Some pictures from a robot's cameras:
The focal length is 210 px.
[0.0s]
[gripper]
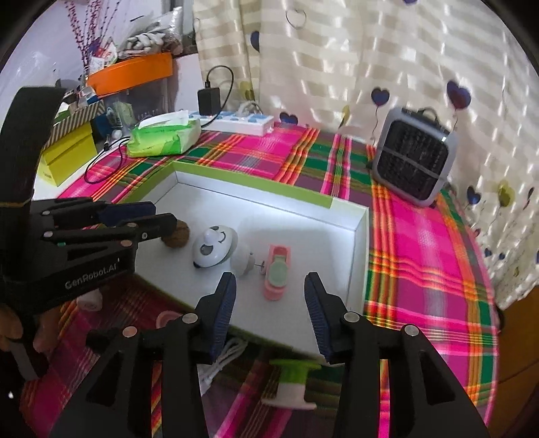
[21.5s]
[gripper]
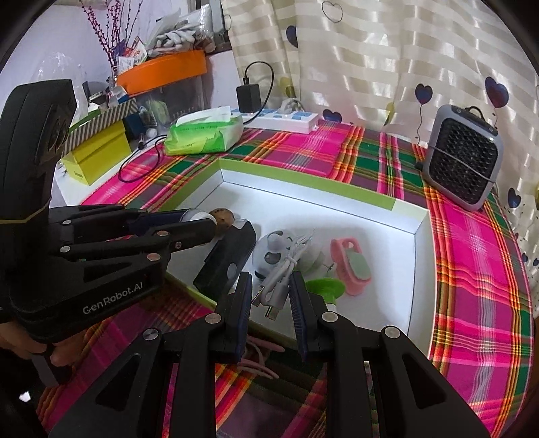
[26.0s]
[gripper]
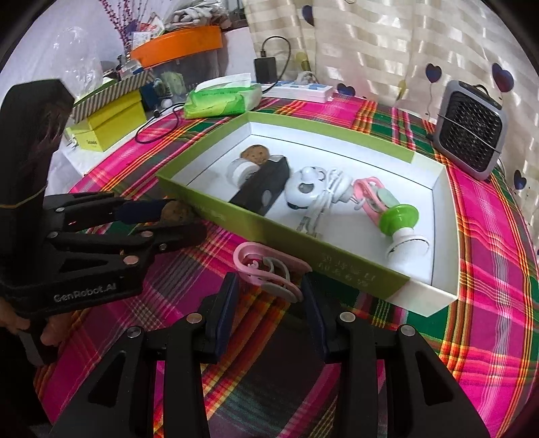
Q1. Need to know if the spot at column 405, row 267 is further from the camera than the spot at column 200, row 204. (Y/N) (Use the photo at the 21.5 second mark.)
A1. N

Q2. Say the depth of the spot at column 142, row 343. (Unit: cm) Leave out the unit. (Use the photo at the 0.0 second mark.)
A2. 6.1

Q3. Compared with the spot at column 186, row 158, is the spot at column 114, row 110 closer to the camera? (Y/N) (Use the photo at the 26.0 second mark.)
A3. N

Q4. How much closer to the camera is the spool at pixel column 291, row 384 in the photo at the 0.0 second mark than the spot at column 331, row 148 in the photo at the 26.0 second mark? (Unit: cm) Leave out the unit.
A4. 11.5

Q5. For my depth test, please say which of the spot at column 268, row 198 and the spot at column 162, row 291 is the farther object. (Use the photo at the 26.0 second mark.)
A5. spot at column 268, row 198

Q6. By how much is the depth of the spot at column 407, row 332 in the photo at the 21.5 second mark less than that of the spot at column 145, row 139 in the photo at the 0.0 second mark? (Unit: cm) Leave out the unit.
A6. 20.1

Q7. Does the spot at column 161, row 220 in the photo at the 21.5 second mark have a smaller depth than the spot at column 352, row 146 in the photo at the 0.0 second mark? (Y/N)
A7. Y

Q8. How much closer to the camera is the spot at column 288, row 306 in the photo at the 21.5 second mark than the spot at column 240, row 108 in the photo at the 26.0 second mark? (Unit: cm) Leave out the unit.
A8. 15.8

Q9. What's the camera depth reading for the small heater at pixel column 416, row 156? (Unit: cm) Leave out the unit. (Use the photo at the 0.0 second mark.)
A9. 22.1

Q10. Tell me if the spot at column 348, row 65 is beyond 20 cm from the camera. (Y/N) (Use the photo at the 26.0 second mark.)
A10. Y

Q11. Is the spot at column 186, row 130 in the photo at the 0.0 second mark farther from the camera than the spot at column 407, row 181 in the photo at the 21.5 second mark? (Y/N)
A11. Y

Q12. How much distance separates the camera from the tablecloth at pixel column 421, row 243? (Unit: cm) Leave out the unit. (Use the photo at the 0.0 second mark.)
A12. 21.0

